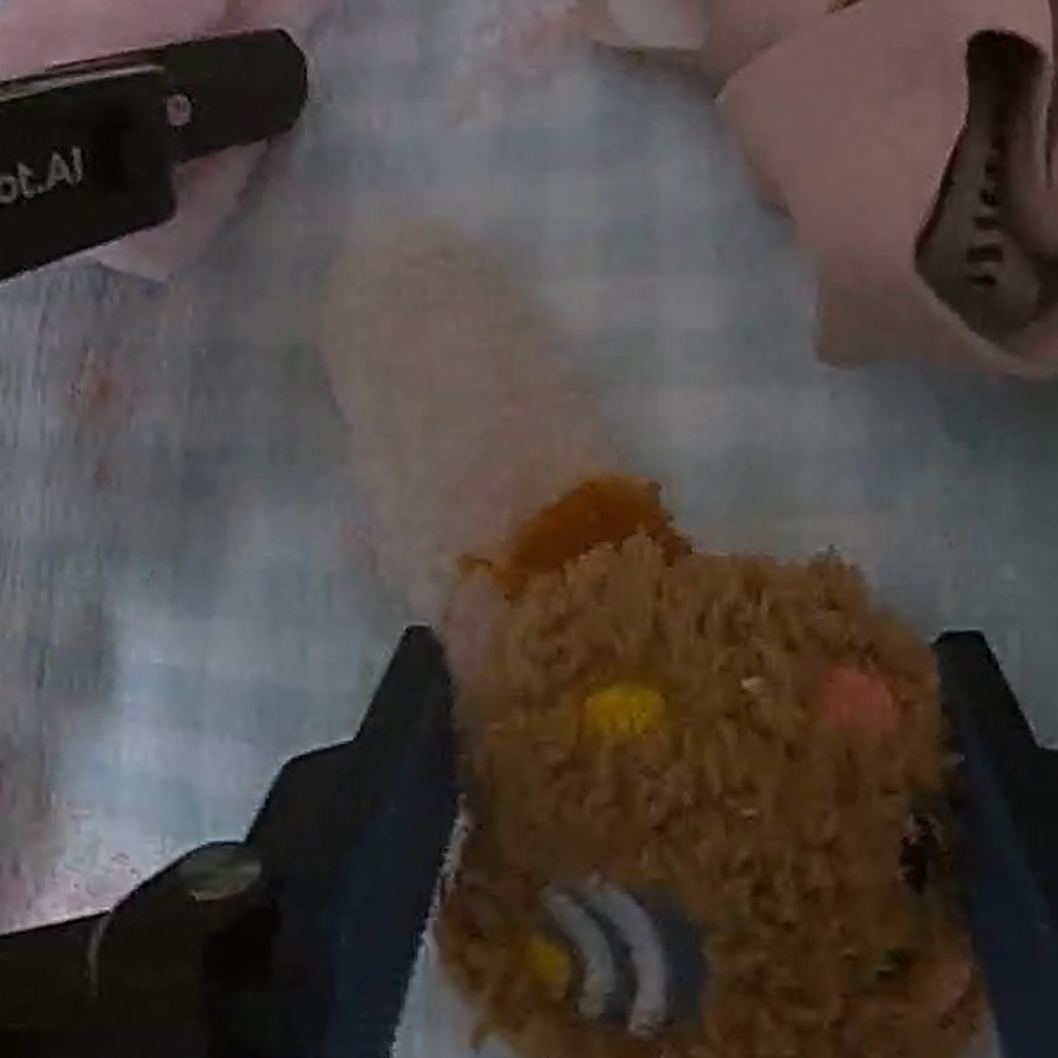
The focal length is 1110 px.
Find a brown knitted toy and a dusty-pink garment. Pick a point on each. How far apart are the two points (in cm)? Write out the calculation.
Brown knitted toy: pixel (698, 908), depth ≈ 9.1 cm
Dusty-pink garment: pixel (1037, 146), depth ≈ 10.8 cm
Offset in the image plane ≈ 7.9 cm
Depth offset = 10.8 - 9.1 = 1.7 cm
Total distance = sqrt(offset in the image plane^2 + depth offset^2) = sqrt(7.9^2 + 1.7^2) = 8.1 cm
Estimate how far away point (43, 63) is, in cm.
14.1
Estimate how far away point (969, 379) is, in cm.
12.9
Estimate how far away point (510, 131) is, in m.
0.161
